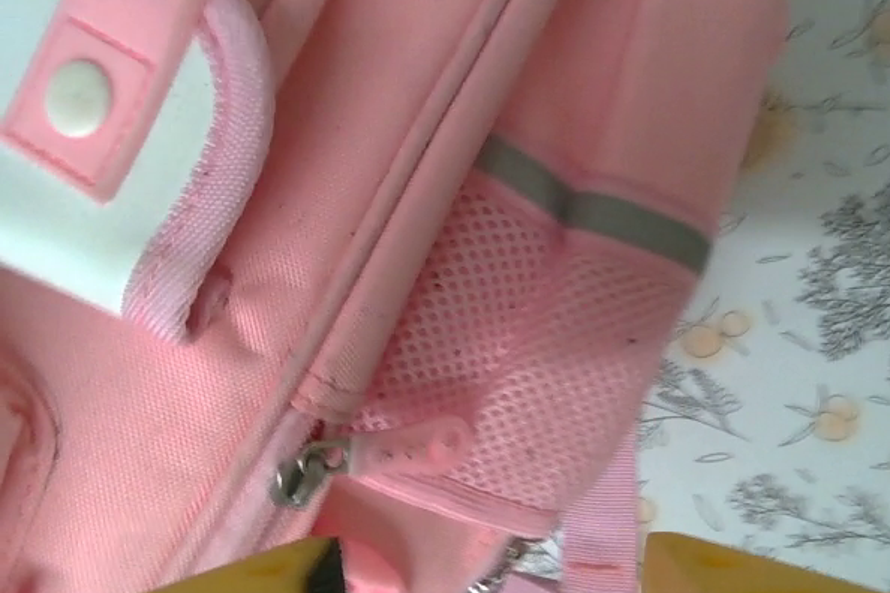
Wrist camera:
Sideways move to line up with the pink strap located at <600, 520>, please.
Right 3.9 centimeters.
